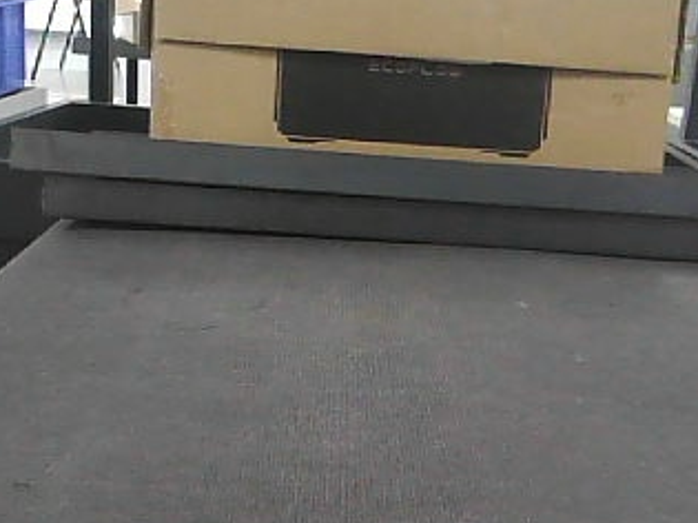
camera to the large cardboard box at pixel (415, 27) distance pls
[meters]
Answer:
0.960m
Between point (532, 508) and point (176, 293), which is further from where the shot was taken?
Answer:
Point (176, 293)
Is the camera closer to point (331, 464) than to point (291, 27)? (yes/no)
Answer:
Yes
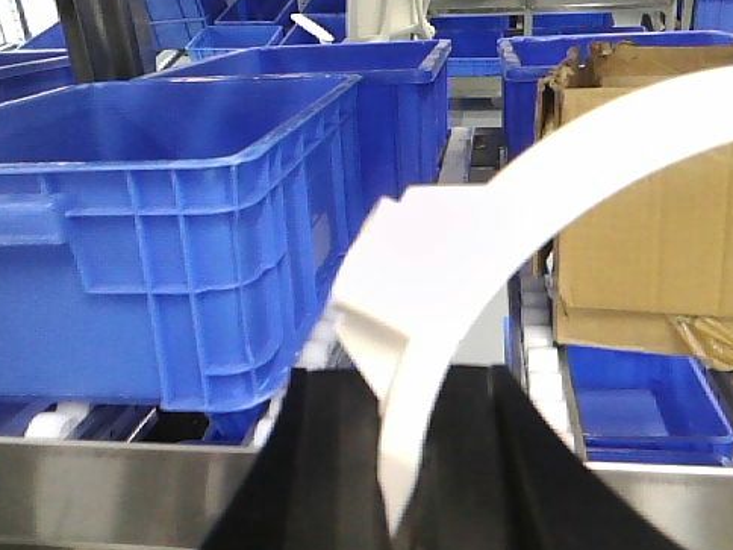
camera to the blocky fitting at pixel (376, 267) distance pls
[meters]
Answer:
0.105m
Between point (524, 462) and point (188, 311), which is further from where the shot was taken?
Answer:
Point (188, 311)
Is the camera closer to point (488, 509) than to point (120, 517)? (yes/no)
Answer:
Yes
